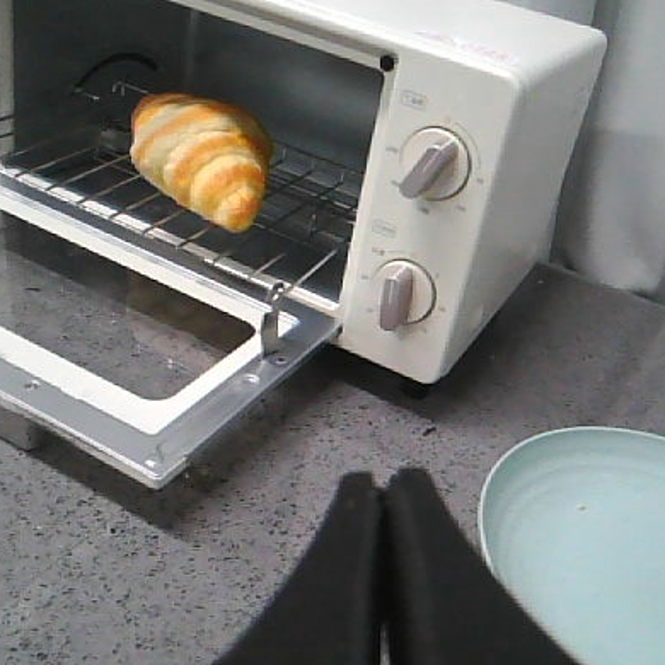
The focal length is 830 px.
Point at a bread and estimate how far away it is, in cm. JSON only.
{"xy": [202, 152], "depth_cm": 48.1}
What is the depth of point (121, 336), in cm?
49.6
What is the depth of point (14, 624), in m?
0.320
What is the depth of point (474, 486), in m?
0.443
